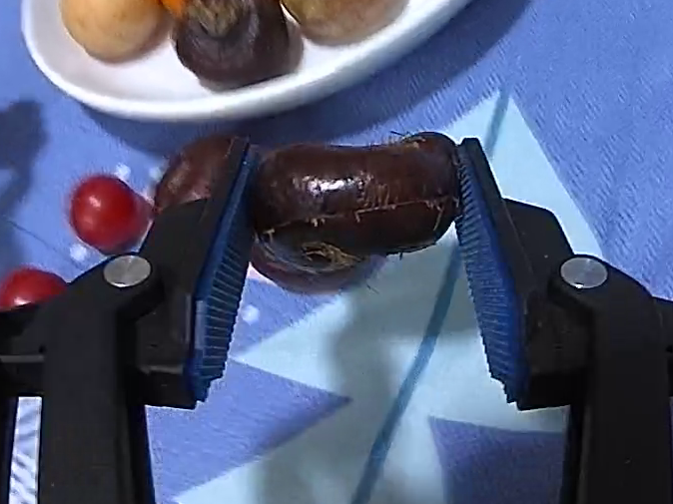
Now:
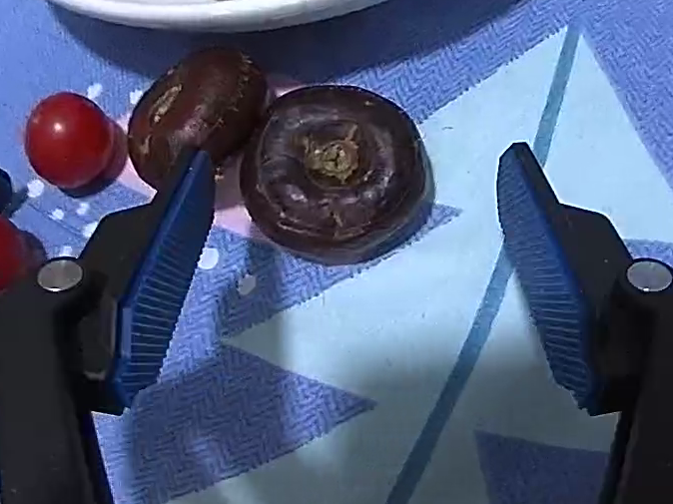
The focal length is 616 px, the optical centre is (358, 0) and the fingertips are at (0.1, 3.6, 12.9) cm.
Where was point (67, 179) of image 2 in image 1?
[104, 242]
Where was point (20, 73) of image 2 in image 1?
[58, 158]
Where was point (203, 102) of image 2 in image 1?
[207, 177]
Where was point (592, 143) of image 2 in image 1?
[518, 185]
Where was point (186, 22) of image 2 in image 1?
[190, 115]
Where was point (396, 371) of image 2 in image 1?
[366, 372]
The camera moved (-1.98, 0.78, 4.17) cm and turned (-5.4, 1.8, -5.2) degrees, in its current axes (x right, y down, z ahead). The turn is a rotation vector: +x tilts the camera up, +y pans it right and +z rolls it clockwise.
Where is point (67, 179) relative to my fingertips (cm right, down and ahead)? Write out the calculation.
Match in image 1: (104, 242)
Lens distortion: too large to triangulate
Estimated depth ≈ 15.3 cm
Right of the camera ≈ -8.1 cm
Down from the camera ≈ 5.0 cm
Offset = (right, down, depth) − fingertips = (-8.1, 5.0, 15.3) − (0.1, 3.6, 12.9) = (-8.2, 1.4, 2.4) cm
Is that point where the fingertips would close? no
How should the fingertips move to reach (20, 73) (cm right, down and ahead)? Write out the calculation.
Match in image 1: (58, 158)
Lens distortion: too large to triangulate
Estimated depth ≈ 19.9 cm
Right of the camera ≈ -12.3 cm
Down from the camera ≈ 2.6 cm
Offset = (right, down, depth) − fingertips = (-12.3, 2.6, 19.9) − (0.1, 3.6, 12.9) = (-12.4, -1.0, 7.0) cm
Is that point where the fingertips would close? no
